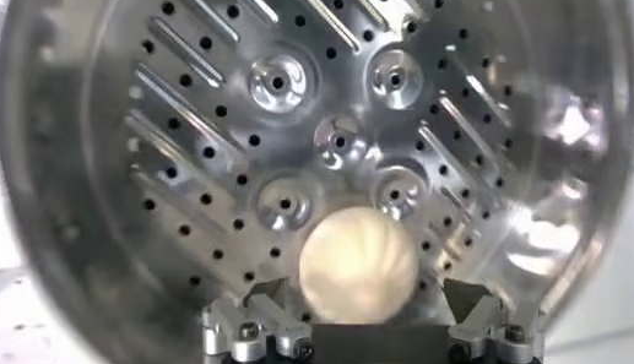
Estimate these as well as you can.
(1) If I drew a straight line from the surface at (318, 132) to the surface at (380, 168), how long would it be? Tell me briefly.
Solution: It comes to 4.7cm.
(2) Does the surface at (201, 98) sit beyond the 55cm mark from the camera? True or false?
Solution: False
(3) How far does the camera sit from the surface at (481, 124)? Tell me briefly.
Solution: Roughly 26.4cm.
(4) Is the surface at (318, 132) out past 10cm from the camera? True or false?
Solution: True
